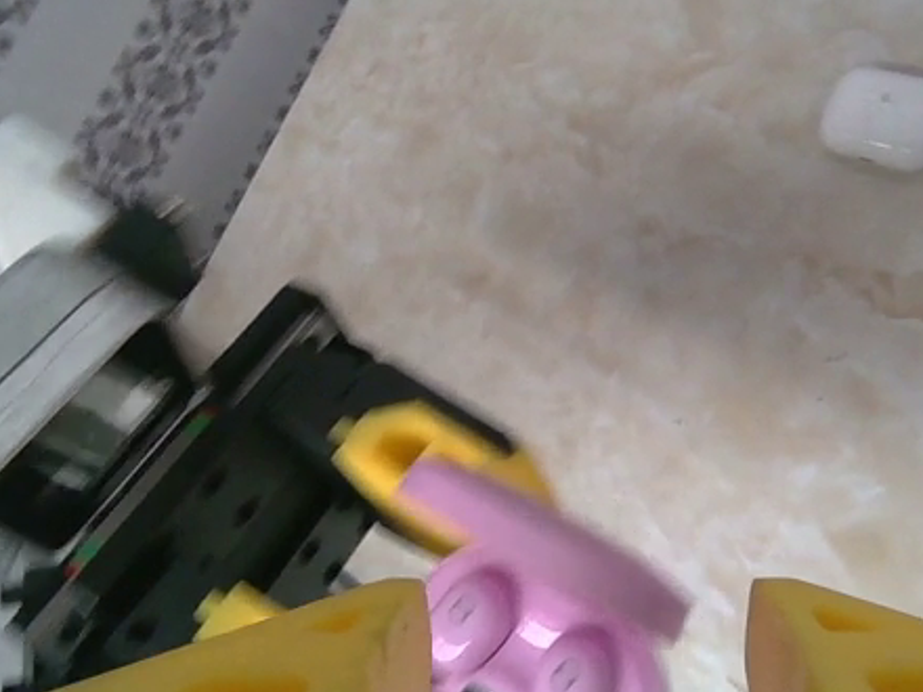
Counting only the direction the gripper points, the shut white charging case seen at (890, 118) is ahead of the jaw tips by 31.5 cm.
